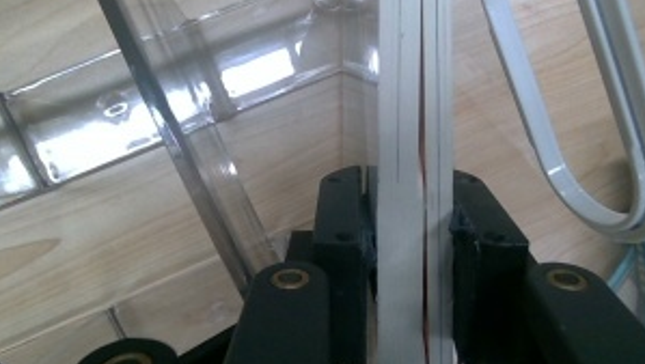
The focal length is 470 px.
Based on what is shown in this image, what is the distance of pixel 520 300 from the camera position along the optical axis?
0.074 metres

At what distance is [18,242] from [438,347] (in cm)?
19.2

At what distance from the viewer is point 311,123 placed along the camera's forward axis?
0.210 metres

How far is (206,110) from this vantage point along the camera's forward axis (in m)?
0.206

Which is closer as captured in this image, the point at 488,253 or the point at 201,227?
the point at 488,253

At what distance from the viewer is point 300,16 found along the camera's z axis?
0.207m

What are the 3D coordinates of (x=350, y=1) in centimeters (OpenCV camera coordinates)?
(1.3, -7.9, 20.8)

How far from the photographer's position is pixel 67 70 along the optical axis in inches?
7.88

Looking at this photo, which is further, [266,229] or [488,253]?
[266,229]

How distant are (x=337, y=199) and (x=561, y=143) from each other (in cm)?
16.9

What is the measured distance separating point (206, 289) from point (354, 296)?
5.76 inches

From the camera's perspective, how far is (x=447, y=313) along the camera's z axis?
8.3 centimetres

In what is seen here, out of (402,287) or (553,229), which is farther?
(553,229)

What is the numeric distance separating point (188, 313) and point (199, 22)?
0.127 meters

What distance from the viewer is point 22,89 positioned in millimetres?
199

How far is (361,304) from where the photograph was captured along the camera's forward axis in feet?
0.264

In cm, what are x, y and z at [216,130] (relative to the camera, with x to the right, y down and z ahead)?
(-4.5, -2.2, 20.7)
